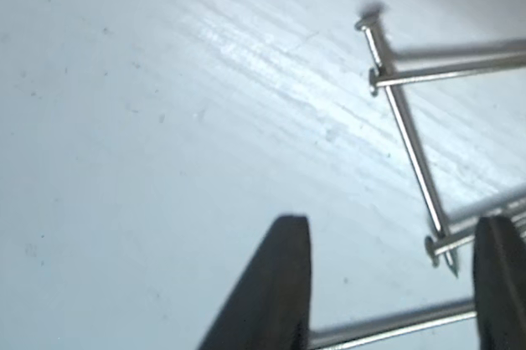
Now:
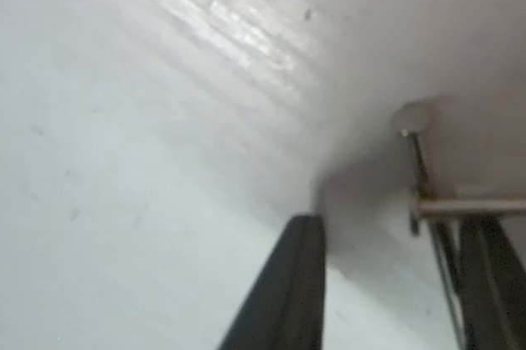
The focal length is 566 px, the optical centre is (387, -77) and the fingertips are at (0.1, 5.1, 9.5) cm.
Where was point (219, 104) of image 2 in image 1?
[246, 33]
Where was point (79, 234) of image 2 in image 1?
[165, 132]
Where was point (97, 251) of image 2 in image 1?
[179, 140]
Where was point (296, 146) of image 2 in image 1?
[296, 53]
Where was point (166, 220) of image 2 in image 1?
[221, 113]
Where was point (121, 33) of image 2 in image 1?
out of view
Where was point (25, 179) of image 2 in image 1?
[130, 98]
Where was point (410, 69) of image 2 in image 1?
out of view
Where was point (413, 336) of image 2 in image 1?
[384, 164]
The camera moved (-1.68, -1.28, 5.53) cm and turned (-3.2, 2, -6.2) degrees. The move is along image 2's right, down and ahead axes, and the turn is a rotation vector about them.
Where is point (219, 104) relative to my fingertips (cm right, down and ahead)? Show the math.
In image 1: (246, 33)
Lens distortion: small
With the camera's turn undone = (246, 33) rotated by (3.2, -2, 6.2) degrees = (217, -15)
Parallax in y = -15 - 104 = -119 px
Pixels from centre = -15 - (-77) = 62 px
Depth = (focal length * move down - pixels from centre * move ahead) / parallax = (566 * (-1.28) - 62 * 5.53) / (-119) = (-724.48 - 342.86) / (-119) = -1067.34 / (-119) = 9.0 cm
Right of the camera ~ -2.7 cm
Down from the camera ~ 2.7 cm
From the fingertips = (right, down, depth) - fingertips = (-2.7, 2.7, 9.0) - (0.1, 5.1, 9.5) = (-2.8, -2.4, -0.5) cm
Between the fingers? no
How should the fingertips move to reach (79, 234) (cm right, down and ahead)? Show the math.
In image 1: (165, 132)
Lens distortion: small
With the camera's turn undone = (165, 132) rotated by (3.2, -2, 6.2) degrees = (126, 74)
Parallax in y = 74 - 234 = -160 px
Pixels from centre = 74 - (-77) = 151 px
Depth = (focal length * move down - pixels from centre * move ahead) / parallax = (566 * (-1.28) - 151 * 5.53) / (-160) = (-724.48 - 835.03) / (-160) = -1559.51 / (-160) = 9.7 cm
Right of the camera ~ -5.3 cm
Down from the camera ~ 5.0 cm
From the fingertips = (right, down, depth) - fingertips = (-5.3, 5.0, 9.7) - (0.1, 5.1, 9.5) = (-5.4, -0.1, 0.2) cm
Between the fingers? no
